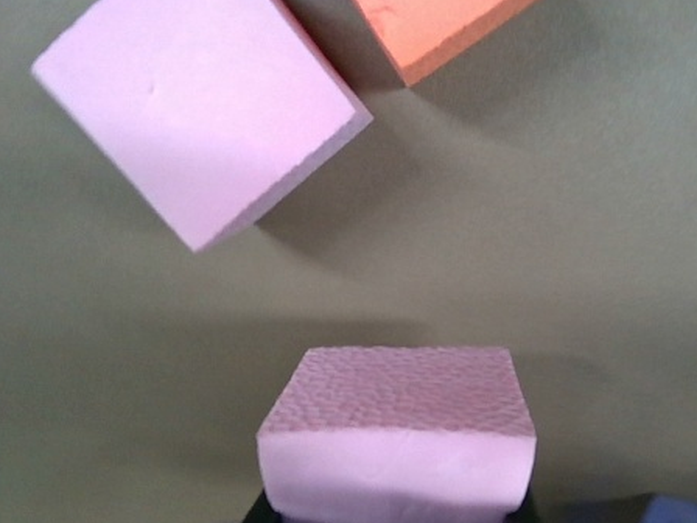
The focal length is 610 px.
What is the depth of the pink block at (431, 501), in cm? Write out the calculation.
True size ≈ 5.4 cm
Edge pixels: (271, 501), (520, 501)
Size in the image = 520 − 271 = 249 px
Depth = focal length × true size ÷ size in the image = 610 × 5.4 ÷ 249 = 13.2 cm
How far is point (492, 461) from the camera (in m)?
0.126
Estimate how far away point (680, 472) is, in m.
0.251
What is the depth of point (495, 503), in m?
0.128
